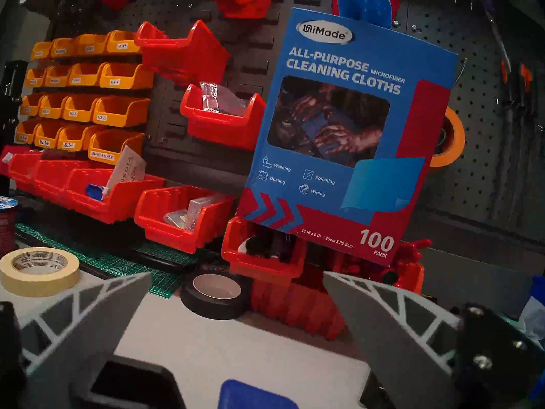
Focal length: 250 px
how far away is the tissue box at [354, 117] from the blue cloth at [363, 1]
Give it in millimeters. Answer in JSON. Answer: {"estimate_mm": 137}
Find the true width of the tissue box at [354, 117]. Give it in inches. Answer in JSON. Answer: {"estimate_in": 6.9}
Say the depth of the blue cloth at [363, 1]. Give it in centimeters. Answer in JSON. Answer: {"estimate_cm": 22.7}
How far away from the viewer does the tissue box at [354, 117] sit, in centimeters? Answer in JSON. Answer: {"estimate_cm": 23.7}
